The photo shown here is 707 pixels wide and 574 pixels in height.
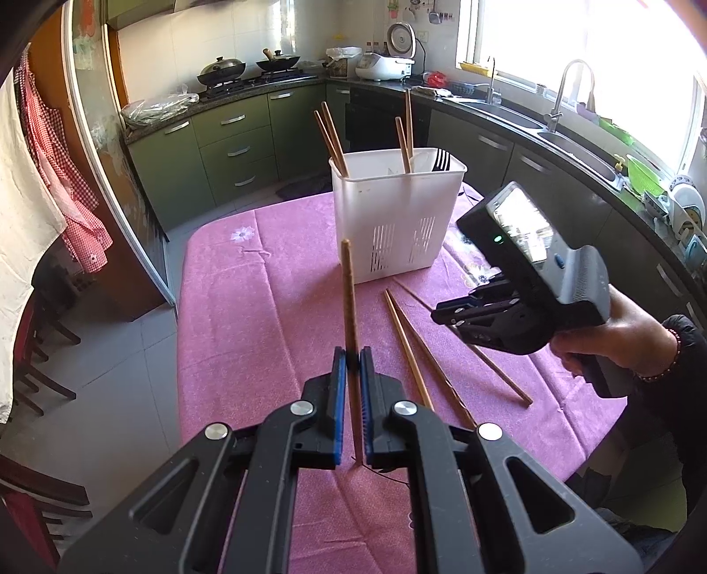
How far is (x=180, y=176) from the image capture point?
1288mm

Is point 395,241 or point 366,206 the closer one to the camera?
point 366,206

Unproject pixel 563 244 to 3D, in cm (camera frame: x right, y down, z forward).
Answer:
(17.0, -3.6, 16.7)

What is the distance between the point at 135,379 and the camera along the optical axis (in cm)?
92.4

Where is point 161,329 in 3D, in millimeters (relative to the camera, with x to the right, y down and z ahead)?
(-939, 198, 1109)

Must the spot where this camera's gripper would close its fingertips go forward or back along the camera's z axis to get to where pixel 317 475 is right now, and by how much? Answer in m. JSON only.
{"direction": "forward", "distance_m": 0.081}

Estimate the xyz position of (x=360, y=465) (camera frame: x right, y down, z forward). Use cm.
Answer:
(0.9, 16.6, 21.8)

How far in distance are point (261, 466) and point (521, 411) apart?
0.985ft

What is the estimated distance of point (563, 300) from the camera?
0.438 feet

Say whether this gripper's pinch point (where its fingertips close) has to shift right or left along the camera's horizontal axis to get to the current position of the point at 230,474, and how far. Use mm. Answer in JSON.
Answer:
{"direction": "left", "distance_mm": 34}

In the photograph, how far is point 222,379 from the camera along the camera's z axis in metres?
0.271

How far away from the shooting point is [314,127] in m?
1.582

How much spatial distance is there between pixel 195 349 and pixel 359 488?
24.4 centimetres

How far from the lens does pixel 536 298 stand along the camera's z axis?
0.148 metres

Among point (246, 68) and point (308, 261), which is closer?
point (308, 261)

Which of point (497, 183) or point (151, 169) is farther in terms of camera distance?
point (151, 169)

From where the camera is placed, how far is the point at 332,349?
0.298 meters

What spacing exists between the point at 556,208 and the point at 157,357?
1725 mm

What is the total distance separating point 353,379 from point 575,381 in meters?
0.336

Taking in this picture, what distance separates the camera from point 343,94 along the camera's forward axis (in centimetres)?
129.7

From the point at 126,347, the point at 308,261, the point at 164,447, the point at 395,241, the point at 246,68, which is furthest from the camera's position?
the point at 246,68

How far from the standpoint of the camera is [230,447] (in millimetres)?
62

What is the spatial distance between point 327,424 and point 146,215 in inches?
65.98

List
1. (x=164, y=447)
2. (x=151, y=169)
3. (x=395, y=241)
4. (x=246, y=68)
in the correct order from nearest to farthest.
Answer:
(x=395, y=241)
(x=164, y=447)
(x=151, y=169)
(x=246, y=68)

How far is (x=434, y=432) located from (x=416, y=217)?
258mm

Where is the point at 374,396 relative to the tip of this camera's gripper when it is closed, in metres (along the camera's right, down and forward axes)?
(0.008, 0.002, -0.043)

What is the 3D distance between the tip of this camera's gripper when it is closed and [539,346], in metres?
0.132
